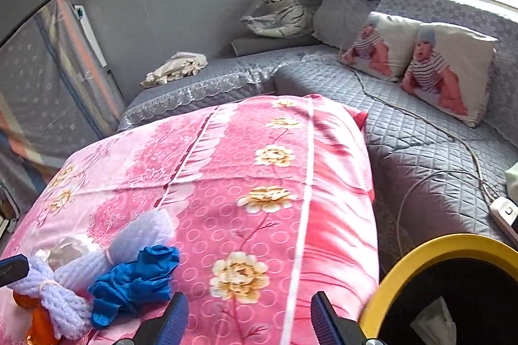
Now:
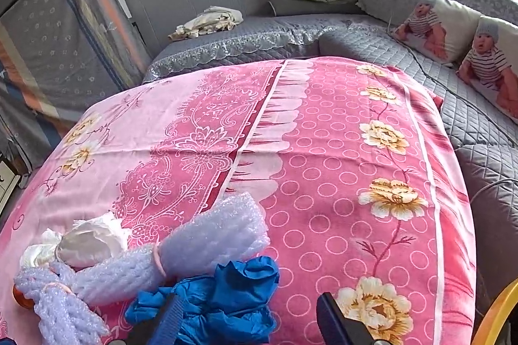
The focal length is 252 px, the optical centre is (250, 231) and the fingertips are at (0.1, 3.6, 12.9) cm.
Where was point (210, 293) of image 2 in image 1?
[134, 268]
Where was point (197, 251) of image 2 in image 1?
[129, 244]
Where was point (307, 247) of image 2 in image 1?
[200, 239]
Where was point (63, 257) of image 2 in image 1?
[51, 266]
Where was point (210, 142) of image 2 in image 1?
[154, 179]
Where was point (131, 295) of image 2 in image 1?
[94, 279]
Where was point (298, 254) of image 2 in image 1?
[194, 243]
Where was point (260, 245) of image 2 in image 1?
[165, 238]
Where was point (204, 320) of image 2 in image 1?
[131, 284]
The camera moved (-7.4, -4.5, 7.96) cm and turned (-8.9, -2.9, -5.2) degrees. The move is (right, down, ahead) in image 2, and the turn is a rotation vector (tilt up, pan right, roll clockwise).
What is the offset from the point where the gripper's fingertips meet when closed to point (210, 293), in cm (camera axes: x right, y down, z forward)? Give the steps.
Same point in image 1: (134, 268)
Lens distortion: noticeable, but triangulation still works here
With the camera's turn undone = (134, 268) rotated by (8.9, 2.9, 5.2) degrees = (149, 219)
Parallax in y = 219 - 293 = -74 px
Pixels from centre = 219 - 231 = -12 px
Depth = (focal length * move down - pixels from centre * move ahead) / parallax = (252 * (-4.5) - (-12) * 7.96) / (-74) = (-1134 - (-95.52)) / (-74) = -1038.48 / (-74) = 14.0 cm
Right of the camera ~ -2.3 cm
Down from the camera ~ 3.6 cm
Offset = (right, down, depth) - fingertips = (-2.3, 3.6, 14.0) - (0.1, 3.6, 12.9) = (-2.4, 0.0, 1.1) cm
Between the fingers? maybe
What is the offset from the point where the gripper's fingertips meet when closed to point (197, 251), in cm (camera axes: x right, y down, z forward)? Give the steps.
Same point in image 1: (129, 244)
Lens distortion: noticeable, but triangulation still works here
With the camera's turn undone = (129, 244) rotated by (8.9, 2.9, 5.2) degrees = (145, 195)
Parallax in y = 195 - 251 = -56 px
Pixels from centre = 195 - 231 = -36 px
Depth = (focal length * move down - pixels from centre * move ahead) / parallax = (252 * (-4.5) - (-36) * 7.96) / (-56) = (-1134 - (-286.56)) / (-56) = -847.44 / (-56) = 15.1 cm
Right of the camera = (x - centre x) * depth / focal length = (197 - 250) * 15.1 / 252 = -3.2 cm
Down from the camera = (y - centre y) * depth / focal length = (251 - 231) * 15.1 / 252 = 1.2 cm
Offset = (right, down, depth) - fingertips = (-3.2, 1.2, 15.1) - (0.1, 3.6, 12.9) = (-3.3, -2.4, 2.2) cm
Between the fingers? no
